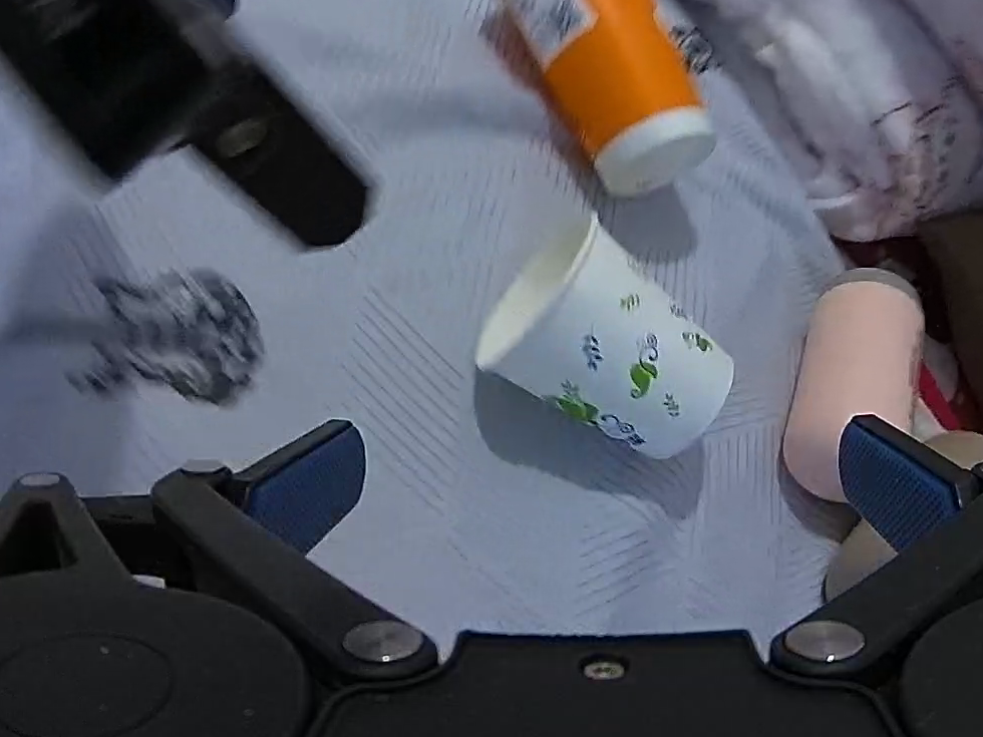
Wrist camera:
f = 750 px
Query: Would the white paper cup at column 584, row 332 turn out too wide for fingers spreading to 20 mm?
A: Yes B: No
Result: A
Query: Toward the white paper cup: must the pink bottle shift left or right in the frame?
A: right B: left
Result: B
